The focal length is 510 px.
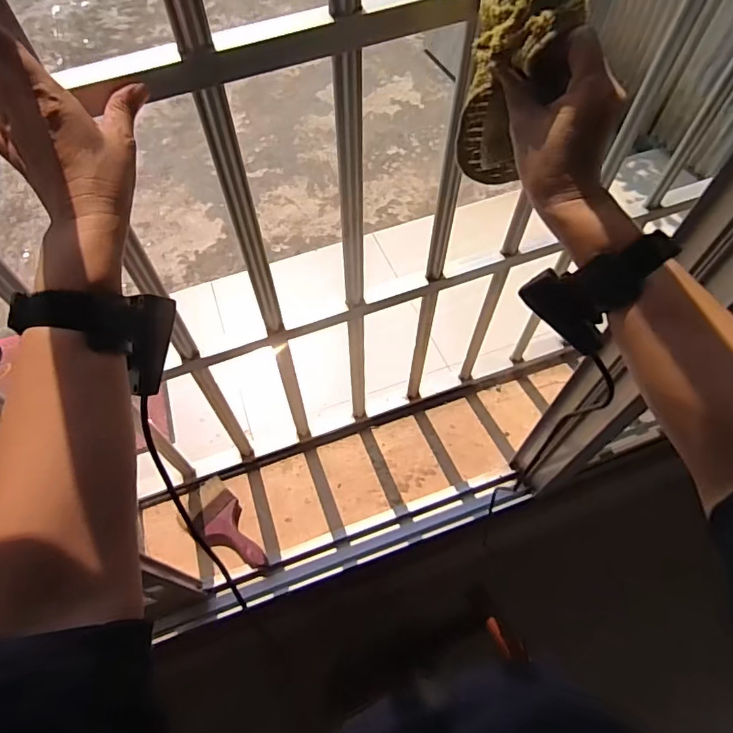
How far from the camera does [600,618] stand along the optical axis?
1158mm

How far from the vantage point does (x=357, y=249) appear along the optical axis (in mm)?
585

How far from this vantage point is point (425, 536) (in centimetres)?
89.7

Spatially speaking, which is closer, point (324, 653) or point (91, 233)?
point (91, 233)

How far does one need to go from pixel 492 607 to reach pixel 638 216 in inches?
31.88

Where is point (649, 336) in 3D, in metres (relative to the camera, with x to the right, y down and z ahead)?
(0.181, -0.021, 0.345)

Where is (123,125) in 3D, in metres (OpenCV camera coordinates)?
(-0.164, -0.162, 0.315)

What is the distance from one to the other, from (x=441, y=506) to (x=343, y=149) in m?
0.668

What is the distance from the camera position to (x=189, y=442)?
200.2cm

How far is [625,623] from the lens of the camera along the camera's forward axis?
112.9 cm

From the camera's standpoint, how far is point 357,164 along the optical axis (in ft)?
1.563

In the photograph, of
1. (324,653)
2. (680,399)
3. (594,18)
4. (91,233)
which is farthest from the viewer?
(324,653)

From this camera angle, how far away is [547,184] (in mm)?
360

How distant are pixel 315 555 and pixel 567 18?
0.817m

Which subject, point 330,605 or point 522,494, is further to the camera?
point 330,605

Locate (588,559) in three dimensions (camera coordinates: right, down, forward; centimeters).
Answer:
(47.0, 40.7, 118.3)

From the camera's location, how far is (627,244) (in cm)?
34.4

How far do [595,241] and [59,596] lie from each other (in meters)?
0.368

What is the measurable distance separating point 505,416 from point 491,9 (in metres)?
0.814

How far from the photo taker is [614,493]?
3.794 ft

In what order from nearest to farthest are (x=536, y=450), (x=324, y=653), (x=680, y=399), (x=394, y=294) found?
(x=680, y=399)
(x=394, y=294)
(x=536, y=450)
(x=324, y=653)

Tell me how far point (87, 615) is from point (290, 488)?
758mm

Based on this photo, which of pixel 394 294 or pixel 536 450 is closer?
pixel 394 294
